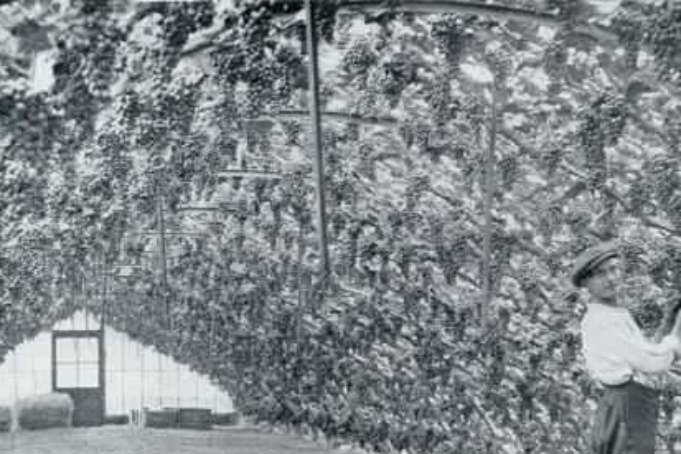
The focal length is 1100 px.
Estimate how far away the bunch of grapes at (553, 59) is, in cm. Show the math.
Edge pixels: (560, 31), (550, 80)
Actual size ≈ 28.7 cm
Apparent size = √((560 − 550)² + (80 − 31)²) = 50 px
Depth = focal length × actual size / apparent size = 1100 × 28.7 / 50 = 631.4 cm
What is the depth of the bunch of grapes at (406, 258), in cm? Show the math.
Edge pixels: (408, 241), (401, 273)
Actual size ≈ 36.1 cm
Apparent size = √((408 − 401)² + (273 − 241)²) = 33 px
Depth = focal length × actual size / apparent size = 1100 × 36.1 / 33 = 1203.3 cm
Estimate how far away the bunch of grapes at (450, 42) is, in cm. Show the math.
Edge pixels: (450, 17), (450, 67)
Actual size ≈ 29.4 cm
Apparent size = 67 − 17 = 50 px
Depth = focal length × actual size / apparent size = 1100 × 29.4 / 50 = 646.8 cm
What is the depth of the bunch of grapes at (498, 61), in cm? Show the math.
Edge pixels: (499, 40), (499, 87)
Actual size ≈ 30.0 cm
Apparent size = 87 − 40 = 47 px
Depth = focal length × actual size / apparent size = 1100 × 30.0 / 47 = 702.1 cm
